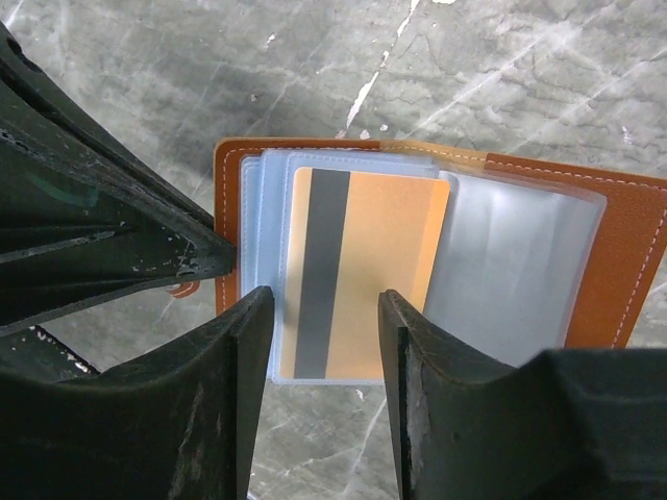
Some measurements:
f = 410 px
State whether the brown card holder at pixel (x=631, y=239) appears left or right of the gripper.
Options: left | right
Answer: right
